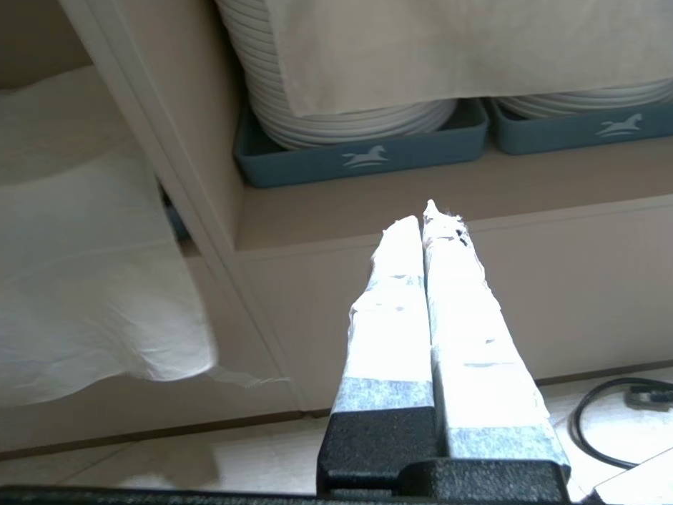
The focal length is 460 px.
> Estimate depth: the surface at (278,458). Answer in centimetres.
~67.3 cm.
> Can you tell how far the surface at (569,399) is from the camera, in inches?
~25.9 in.
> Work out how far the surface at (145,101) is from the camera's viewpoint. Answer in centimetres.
~32.2 cm.
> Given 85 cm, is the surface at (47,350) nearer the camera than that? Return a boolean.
True
